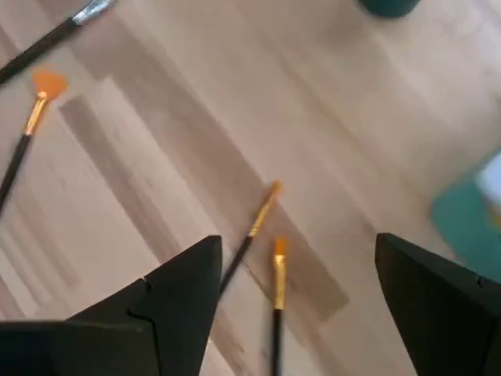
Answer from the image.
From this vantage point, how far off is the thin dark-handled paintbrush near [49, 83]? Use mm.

242

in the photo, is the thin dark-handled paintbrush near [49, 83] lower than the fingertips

no

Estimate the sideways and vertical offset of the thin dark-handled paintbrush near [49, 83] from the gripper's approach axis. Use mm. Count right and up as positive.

-172, 41

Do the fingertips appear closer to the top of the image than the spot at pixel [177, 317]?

yes

